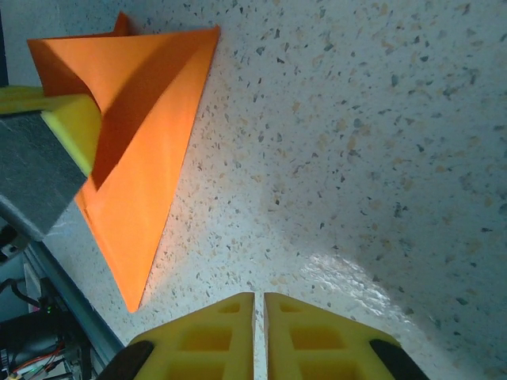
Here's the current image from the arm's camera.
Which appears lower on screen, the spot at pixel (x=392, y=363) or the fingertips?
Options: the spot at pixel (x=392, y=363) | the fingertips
the spot at pixel (x=392, y=363)

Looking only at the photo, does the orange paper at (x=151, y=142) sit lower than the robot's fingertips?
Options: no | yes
no

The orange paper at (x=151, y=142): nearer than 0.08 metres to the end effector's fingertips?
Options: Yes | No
No

